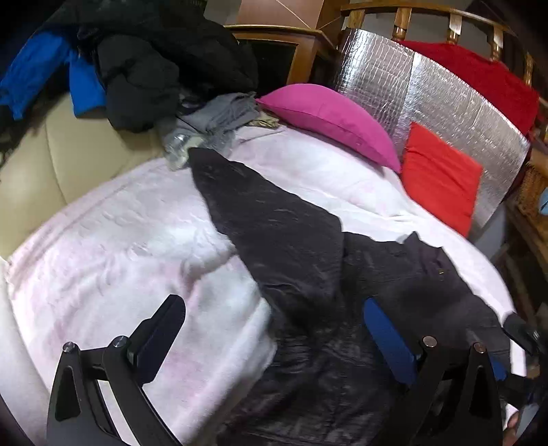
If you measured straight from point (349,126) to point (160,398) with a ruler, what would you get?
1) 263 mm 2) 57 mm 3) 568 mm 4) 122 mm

3

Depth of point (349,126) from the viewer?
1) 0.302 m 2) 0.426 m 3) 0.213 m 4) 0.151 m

2

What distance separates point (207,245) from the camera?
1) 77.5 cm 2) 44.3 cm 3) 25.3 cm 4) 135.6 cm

3

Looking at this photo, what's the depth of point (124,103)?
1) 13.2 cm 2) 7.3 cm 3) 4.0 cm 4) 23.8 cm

4

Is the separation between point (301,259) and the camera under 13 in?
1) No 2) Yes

2

